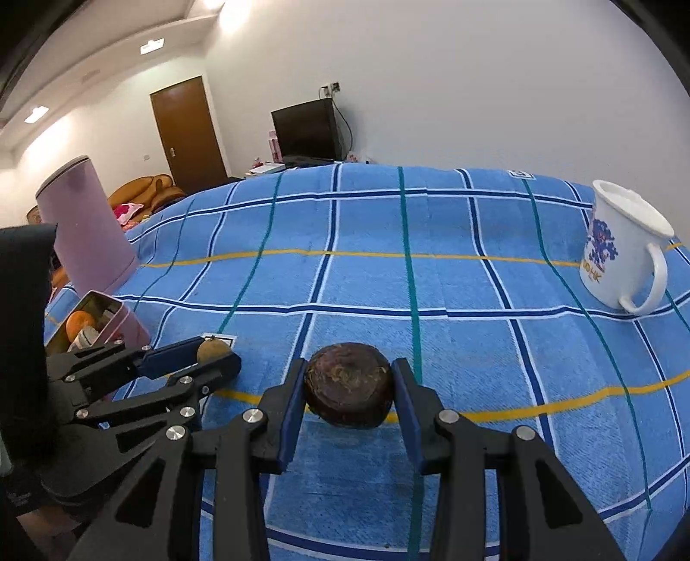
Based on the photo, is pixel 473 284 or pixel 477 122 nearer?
pixel 473 284

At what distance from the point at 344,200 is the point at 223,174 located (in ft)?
14.691

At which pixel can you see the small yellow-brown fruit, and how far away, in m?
(211, 350), 0.161 m

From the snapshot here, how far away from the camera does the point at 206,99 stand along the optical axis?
2859 millimetres

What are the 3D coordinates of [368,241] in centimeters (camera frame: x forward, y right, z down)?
(27.0, 2.1, -5.7)

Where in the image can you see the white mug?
(621, 250)

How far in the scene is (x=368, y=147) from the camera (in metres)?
1.501

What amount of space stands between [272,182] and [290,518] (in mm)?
354

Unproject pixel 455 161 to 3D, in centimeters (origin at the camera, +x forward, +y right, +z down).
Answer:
(113.3, 54.3, -68.2)

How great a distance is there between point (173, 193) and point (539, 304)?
3.702 meters

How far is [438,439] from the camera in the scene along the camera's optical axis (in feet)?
0.223

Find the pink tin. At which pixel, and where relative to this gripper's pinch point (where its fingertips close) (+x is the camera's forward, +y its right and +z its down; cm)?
[125, 328], offset (5.0, -20.6, -0.7)

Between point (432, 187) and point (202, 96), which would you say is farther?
point (202, 96)

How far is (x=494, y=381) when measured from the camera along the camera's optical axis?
139 millimetres

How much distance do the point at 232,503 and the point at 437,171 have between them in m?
0.329

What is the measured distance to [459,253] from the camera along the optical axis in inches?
9.58

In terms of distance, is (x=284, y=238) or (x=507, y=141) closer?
(x=284, y=238)

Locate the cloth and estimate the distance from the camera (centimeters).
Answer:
(431, 280), 21.6 centimeters

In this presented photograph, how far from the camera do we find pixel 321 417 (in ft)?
0.338

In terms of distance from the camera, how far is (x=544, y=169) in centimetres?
80.0

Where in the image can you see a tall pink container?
(84, 224)

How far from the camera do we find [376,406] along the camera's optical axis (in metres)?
0.100

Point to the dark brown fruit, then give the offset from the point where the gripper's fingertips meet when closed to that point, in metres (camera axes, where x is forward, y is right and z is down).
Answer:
[348, 391], offset (-0.028, -0.001, 0.001)
